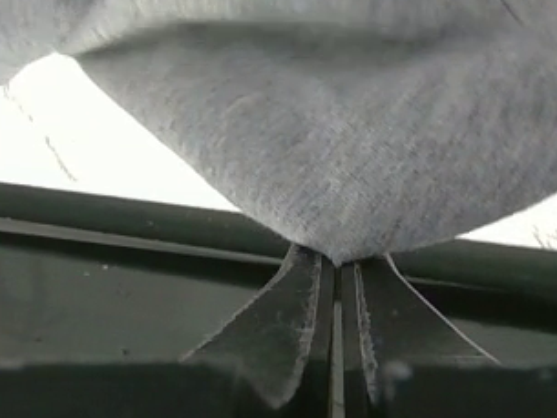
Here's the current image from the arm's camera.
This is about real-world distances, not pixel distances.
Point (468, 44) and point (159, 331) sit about 236 mm from each other.
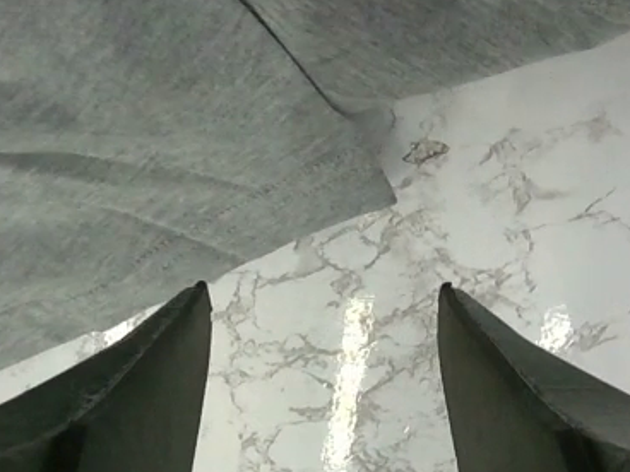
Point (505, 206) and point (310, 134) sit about 66 mm from each other.
